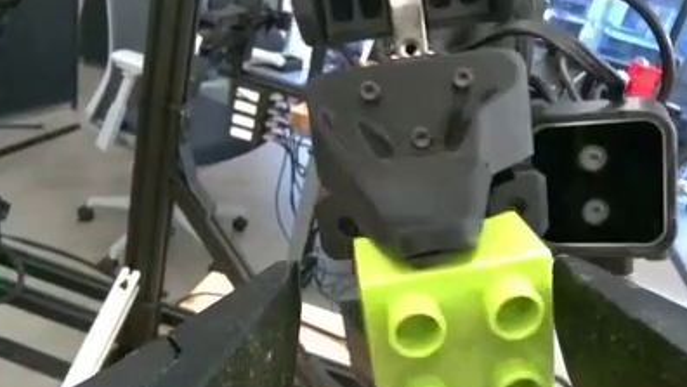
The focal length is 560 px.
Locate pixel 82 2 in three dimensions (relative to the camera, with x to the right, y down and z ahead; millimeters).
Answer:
(-1531, -1125, 3433)

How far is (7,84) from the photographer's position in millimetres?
3089

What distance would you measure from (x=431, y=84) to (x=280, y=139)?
166.2cm

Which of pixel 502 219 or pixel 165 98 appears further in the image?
pixel 165 98

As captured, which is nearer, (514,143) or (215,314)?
(215,314)

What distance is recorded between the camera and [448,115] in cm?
13.8

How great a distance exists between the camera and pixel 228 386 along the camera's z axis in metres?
0.068

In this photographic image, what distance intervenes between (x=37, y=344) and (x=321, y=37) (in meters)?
1.892

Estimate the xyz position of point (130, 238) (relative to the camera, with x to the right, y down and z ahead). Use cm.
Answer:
(-22.0, 4.7, 60.4)

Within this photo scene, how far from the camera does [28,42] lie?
10.238 ft

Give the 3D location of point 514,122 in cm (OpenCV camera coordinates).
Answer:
(4.2, -1.8, 13.7)

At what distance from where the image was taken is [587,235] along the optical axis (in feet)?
0.584

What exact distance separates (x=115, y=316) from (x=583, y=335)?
0.596 metres

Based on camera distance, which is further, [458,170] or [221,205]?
[221,205]

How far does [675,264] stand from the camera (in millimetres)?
3357

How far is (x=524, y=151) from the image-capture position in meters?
0.142

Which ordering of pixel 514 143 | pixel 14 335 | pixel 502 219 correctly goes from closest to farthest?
pixel 502 219 < pixel 514 143 < pixel 14 335

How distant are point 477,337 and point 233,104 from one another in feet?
5.724

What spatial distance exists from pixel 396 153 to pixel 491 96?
27 millimetres

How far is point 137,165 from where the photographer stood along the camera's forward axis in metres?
0.569

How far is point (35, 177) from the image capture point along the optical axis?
267.0 centimetres

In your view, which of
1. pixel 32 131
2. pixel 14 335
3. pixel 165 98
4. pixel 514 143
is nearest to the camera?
pixel 514 143

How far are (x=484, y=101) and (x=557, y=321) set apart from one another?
5.5cm
